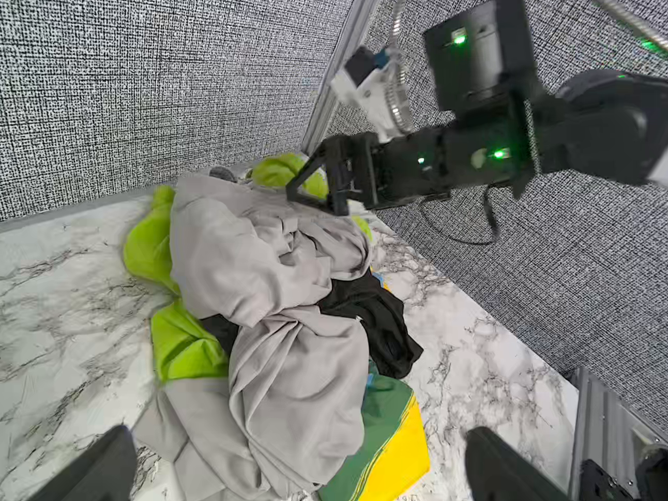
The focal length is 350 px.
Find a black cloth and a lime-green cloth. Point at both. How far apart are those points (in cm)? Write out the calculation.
Black cloth: at (359, 298), depth ~ 45.9 cm
Lime-green cloth: at (190, 356), depth ~ 38.0 cm
Offset in the image plane ~ 20.6 cm
Depth offset = 45.9 - 38.0 = 7.9 cm
Straight-line distance = sqrt(offset in the image plane**2 + depth offset**2) = sqrt(20.6**2 + 7.9**2) = 22.1 cm
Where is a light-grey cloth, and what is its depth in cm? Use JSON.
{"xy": [259, 434], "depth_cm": 33.6}
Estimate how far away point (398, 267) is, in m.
0.667
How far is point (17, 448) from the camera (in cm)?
29.6
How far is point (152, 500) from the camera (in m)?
0.304
